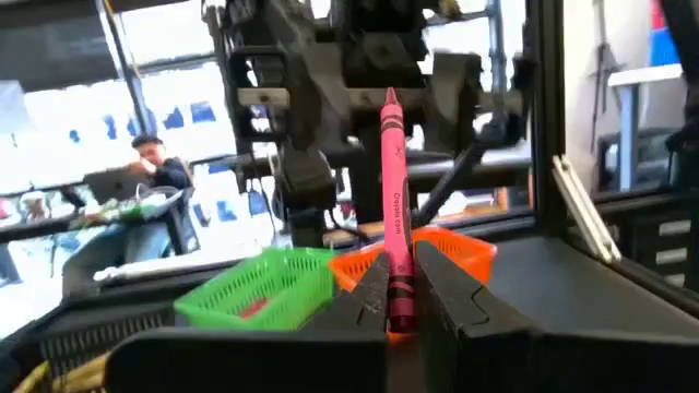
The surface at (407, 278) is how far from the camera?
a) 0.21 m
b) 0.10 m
b
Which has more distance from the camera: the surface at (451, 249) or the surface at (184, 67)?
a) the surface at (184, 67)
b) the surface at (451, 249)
a
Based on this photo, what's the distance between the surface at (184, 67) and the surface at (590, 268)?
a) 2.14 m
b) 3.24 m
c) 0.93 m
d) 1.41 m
b
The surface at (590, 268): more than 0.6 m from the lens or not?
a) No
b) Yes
a
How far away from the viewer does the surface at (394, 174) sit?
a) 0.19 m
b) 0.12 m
b
